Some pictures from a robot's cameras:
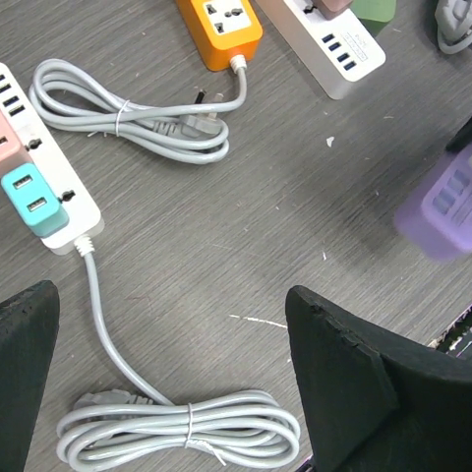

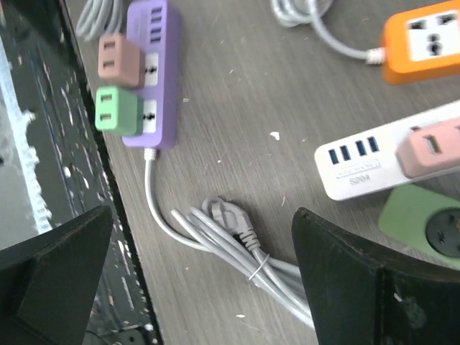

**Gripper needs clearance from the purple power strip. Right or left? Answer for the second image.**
Right.

